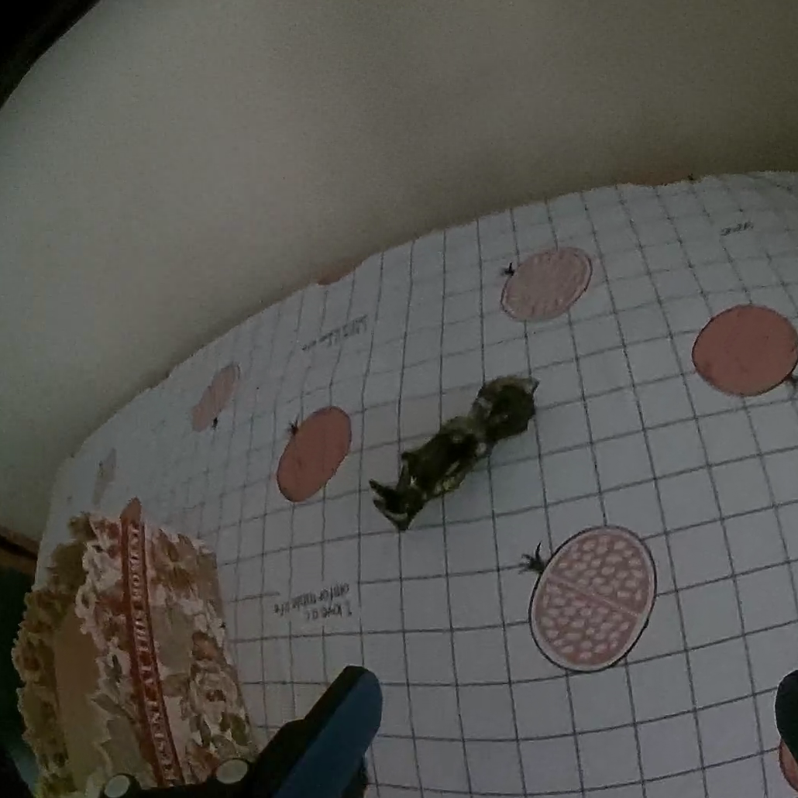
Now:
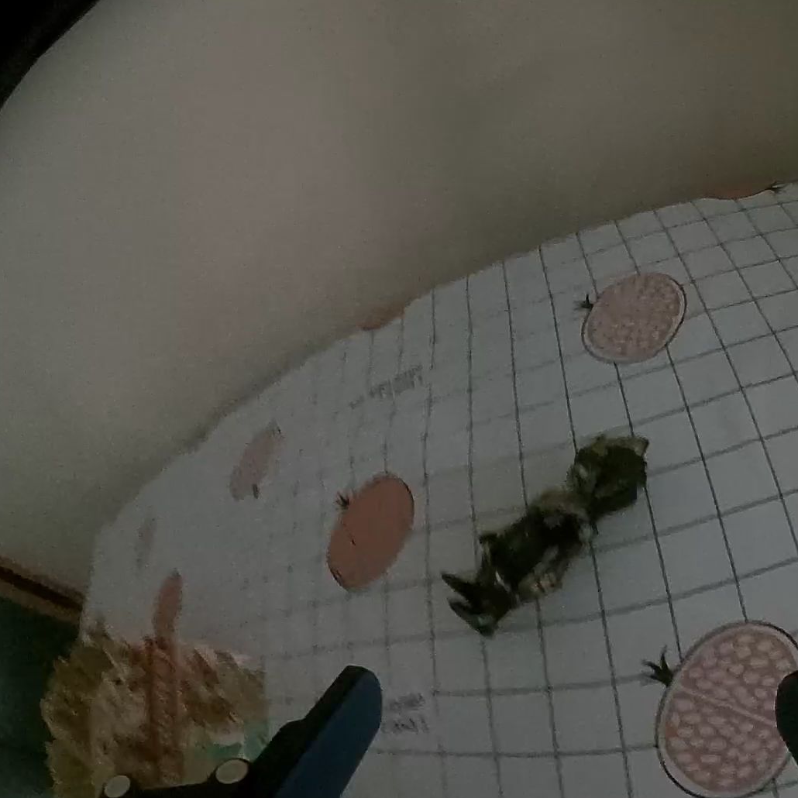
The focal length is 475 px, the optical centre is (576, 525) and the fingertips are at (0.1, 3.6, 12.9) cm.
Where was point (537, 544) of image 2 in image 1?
[444, 458]
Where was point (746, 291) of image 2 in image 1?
[644, 266]
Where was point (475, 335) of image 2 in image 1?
[413, 292]
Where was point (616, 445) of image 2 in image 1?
[510, 383]
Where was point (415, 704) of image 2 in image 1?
[342, 592]
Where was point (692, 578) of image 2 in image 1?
[565, 490]
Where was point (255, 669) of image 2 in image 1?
[209, 555]
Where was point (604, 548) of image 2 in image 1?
[498, 464]
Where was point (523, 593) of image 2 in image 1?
[430, 494]
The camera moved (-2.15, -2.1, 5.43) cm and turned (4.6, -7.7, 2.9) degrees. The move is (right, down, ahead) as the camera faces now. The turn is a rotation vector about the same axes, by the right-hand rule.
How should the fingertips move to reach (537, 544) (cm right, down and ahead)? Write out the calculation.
Same point in image 1: (444, 458)
Lens distortion: too large to triangulate
Estimated depth ≈ 19.1 cm
Right of the camera = (x - centre x) × depth / focal length = (537 - 576) × 19.1 / 475 = -1.6 cm
Down from the camera = (y - centre y) × depth / focal length = (544 - 525) × 19.1 / 475 = 0.8 cm
From the fingertips = (right, down, depth) - fingertips = (-1.6, 0.8, 19.1) - (0.1, 3.6, 12.9) = (-1.7, -2.8, 6.2) cm
Would the fingertips close on that exact spot? no
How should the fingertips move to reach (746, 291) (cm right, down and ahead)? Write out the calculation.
Same point in image 1: (644, 266)
Lens distortion: too large to triangulate
Estimated depth ≈ 23.5 cm
Right of the camera ≈ 9.7 cm
Down from the camera ≈ -13.4 cm
From the fingertips = (right, down, depth) - fingertips = (9.7, -13.4, 23.5) - (0.1, 3.6, 12.9) = (9.6, -17.0, 10.6) cm
Would the fingertips close on that exact spot? no
